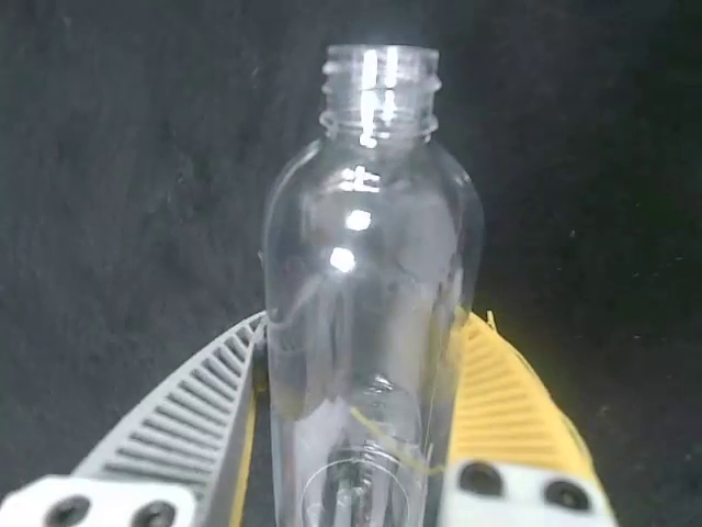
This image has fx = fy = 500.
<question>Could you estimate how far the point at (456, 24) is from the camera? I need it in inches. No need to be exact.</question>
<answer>5</answer>
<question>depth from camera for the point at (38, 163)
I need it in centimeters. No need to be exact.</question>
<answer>14</answer>
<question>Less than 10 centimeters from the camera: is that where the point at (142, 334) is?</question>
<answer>no</answer>
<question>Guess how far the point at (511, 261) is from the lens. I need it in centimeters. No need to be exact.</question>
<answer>13</answer>
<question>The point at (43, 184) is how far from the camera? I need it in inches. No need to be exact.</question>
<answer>6</answer>
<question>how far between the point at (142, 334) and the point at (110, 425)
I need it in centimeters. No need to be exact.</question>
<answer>4</answer>
